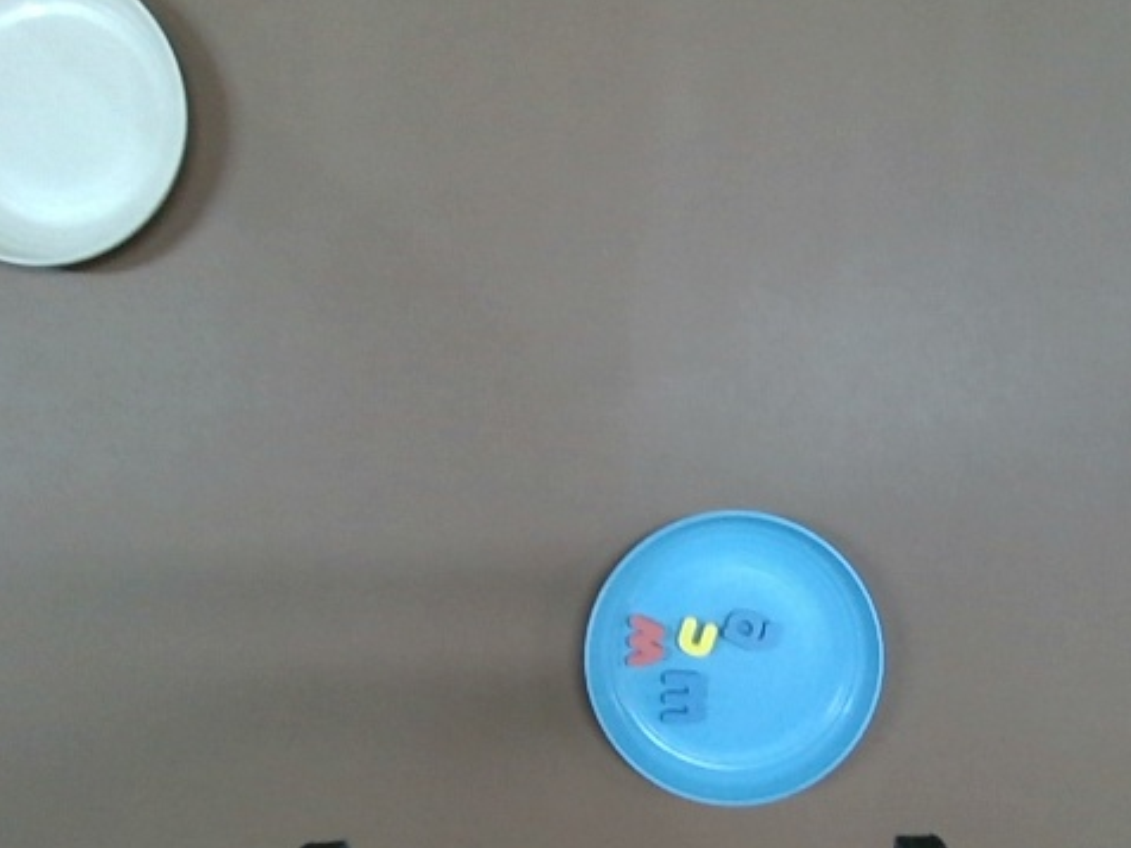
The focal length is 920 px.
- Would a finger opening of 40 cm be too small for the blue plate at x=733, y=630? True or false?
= false
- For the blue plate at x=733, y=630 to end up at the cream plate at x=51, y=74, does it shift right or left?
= left
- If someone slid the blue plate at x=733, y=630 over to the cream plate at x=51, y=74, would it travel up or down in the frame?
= up
